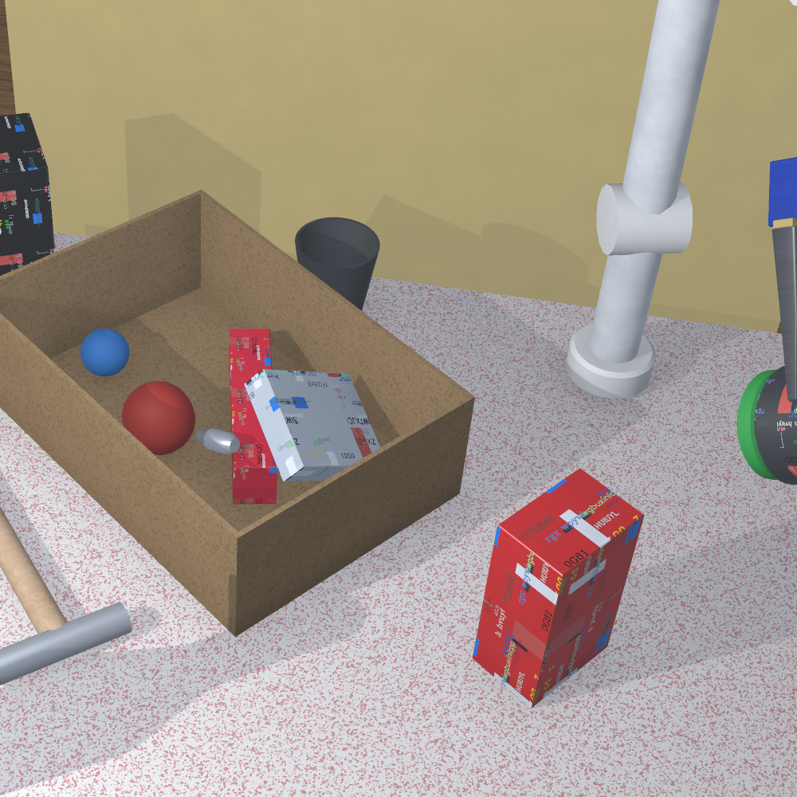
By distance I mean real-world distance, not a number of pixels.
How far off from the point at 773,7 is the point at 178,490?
833 millimetres

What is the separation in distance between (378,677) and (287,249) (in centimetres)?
77.1

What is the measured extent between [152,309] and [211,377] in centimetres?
11.7

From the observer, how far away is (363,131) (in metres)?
1.75

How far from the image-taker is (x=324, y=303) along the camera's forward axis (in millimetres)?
1414

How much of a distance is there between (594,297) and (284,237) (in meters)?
0.39

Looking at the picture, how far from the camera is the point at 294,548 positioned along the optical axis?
123.8 cm

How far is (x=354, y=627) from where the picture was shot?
4.159 ft

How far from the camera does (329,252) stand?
5.120ft

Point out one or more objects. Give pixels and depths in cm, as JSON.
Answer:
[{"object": "box", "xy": [555, 585], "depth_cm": 112.5}]

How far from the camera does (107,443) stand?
1274mm

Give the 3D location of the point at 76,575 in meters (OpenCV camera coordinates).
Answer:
(-0.270, 0.149, 1.283)

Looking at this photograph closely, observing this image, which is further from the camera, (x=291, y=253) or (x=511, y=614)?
(x=291, y=253)

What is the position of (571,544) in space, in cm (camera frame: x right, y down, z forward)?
(12.8, 10.9, 113.6)

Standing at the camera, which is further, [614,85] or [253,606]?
[614,85]

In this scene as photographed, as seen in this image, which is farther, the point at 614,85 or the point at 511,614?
the point at 614,85

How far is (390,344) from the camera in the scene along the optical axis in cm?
136.3

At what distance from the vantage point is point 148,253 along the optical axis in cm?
149.1
